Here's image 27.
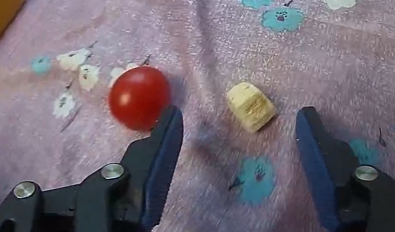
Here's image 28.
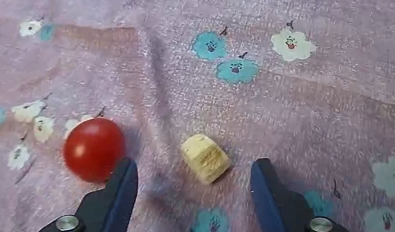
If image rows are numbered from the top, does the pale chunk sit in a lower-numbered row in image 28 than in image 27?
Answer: no
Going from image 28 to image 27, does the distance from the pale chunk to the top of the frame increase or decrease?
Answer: decrease
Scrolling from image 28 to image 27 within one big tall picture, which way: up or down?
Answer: down
